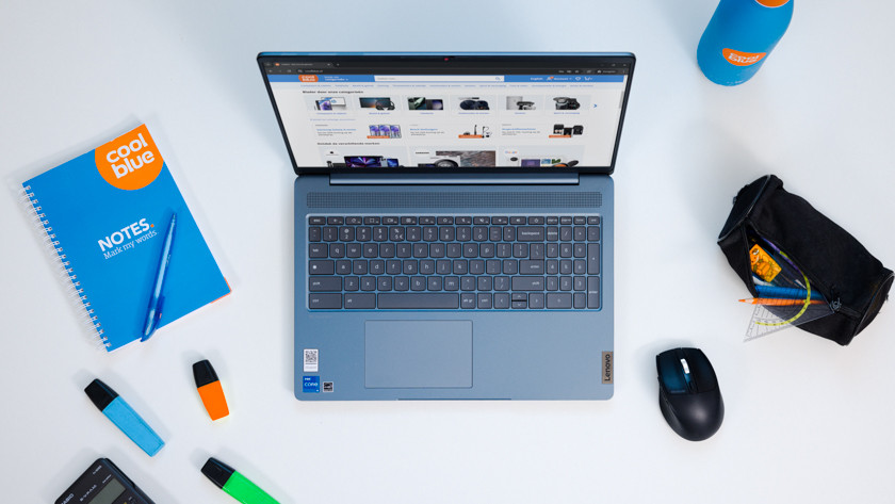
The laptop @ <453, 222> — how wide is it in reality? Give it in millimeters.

Around 356 millimeters

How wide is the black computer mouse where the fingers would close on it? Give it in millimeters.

Around 67 millimeters

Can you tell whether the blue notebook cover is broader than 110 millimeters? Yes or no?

Yes

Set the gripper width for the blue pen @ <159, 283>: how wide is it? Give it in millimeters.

Around 10 millimeters

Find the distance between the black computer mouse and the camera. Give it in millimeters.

Around 866 millimeters

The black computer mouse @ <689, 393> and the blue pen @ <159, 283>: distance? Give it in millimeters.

Around 596 millimeters

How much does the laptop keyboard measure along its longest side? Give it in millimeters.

Around 323 millimeters

